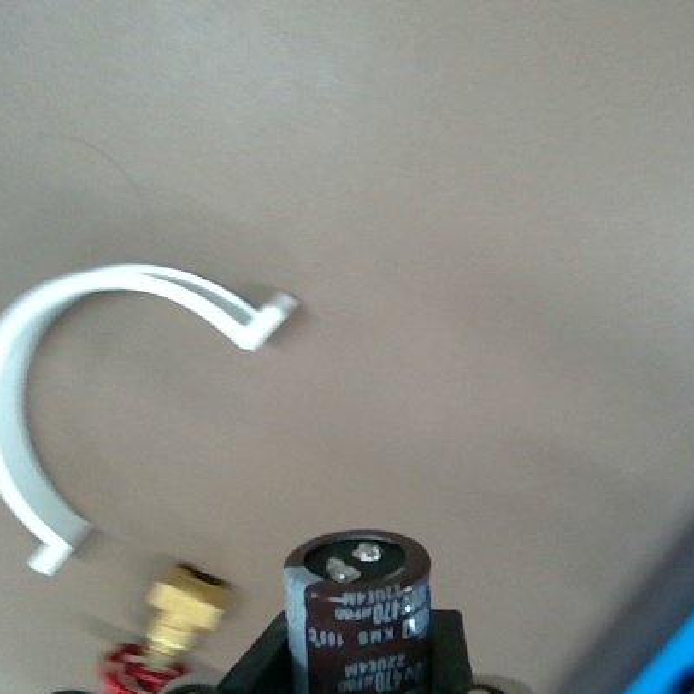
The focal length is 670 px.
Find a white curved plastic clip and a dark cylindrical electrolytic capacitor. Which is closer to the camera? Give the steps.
White curved plastic clip: pixel (2, 397), depth ~ 32.5 cm
Dark cylindrical electrolytic capacitor: pixel (358, 657), depth ~ 12.6 cm
Depths: 12.6 < 32.5
Closer: dark cylindrical electrolytic capacitor
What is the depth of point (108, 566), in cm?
37.2
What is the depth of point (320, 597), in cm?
12.5
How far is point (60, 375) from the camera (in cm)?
33.4
